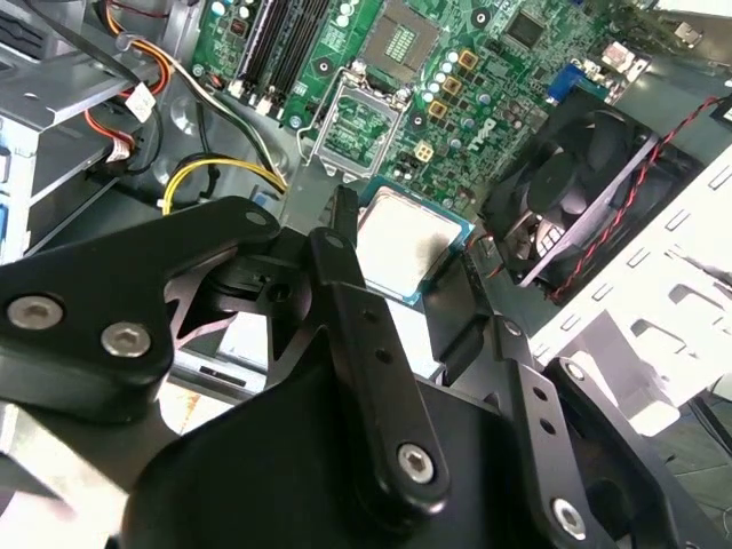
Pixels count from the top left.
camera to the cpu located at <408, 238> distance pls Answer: 14.6 centimetres.
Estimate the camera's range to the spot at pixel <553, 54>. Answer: 29.8 centimetres.
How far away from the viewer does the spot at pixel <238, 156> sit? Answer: 34.9 centimetres.
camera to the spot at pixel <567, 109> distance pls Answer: 26.0 centimetres.
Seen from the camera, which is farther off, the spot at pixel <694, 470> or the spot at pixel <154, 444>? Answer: The spot at pixel <694, 470>.
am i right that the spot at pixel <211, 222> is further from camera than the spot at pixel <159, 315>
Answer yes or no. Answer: Yes.
